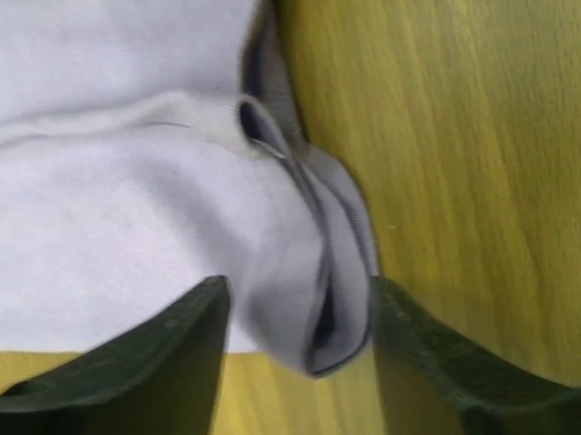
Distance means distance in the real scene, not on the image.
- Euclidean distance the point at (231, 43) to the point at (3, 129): 13 cm
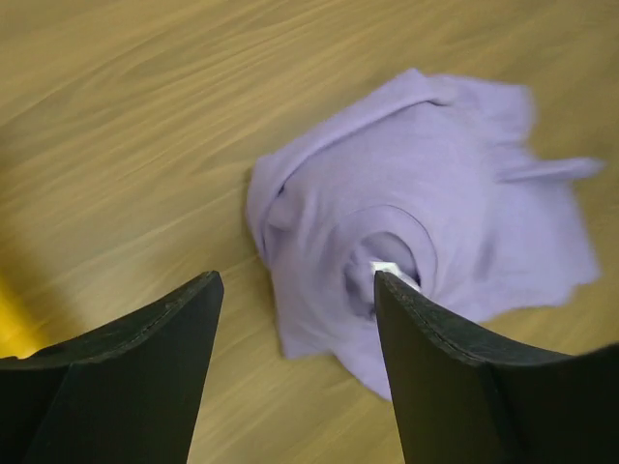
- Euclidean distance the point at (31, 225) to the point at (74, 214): 3 cm
